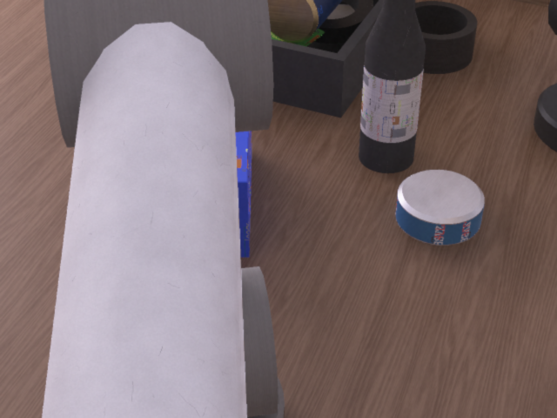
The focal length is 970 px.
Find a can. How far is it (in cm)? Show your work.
Position in the image: (439, 207)
Opposite edges: (397, 203), (482, 211)
Apparent size = √((482 - 397)² + (211 - 203)²) = 85 px
Actual size ≈ 8.2 cm
Depth = focal length · actual size / apparent size = 970 · 8.2 / 85 = 93.6 cm
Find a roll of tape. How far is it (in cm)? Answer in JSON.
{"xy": [447, 46], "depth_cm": 117.1}
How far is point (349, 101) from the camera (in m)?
1.134
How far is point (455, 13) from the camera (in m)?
1.226
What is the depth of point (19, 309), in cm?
88.0
